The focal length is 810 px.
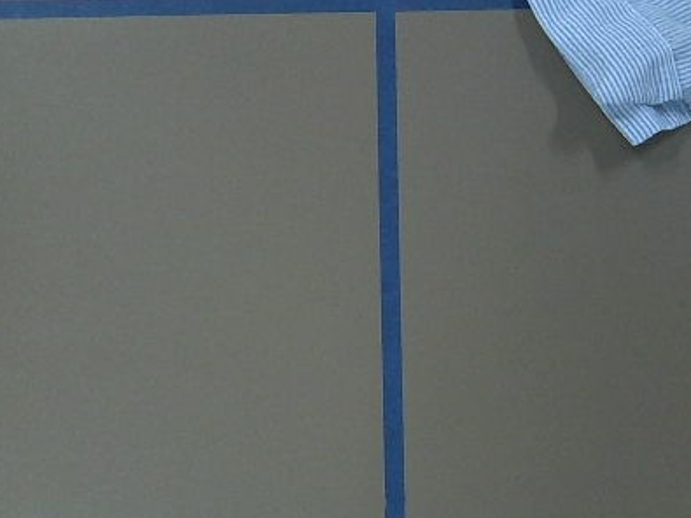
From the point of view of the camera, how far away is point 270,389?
41.1 cm

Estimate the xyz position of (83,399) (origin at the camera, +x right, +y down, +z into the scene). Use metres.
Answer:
(-0.131, 0.071, 0.417)

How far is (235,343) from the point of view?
1.356ft

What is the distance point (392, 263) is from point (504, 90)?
0.346 feet

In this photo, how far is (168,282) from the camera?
0.417 metres

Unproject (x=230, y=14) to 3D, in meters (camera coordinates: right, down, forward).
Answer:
(-0.059, -0.125, 0.422)

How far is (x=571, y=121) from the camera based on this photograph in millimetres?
409

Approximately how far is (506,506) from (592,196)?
16.2 centimetres

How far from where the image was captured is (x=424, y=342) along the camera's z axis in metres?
0.408

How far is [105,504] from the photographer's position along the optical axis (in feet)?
1.356

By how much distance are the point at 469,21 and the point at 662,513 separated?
0.266 meters

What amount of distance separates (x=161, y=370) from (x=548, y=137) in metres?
0.228

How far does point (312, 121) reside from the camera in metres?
0.417

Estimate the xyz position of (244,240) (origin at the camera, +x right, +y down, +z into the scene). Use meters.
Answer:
(-0.051, -0.009, 0.416)

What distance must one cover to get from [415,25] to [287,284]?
14.7cm

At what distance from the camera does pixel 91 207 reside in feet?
1.382

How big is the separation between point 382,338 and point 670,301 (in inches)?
5.78

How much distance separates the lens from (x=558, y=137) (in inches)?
16.10
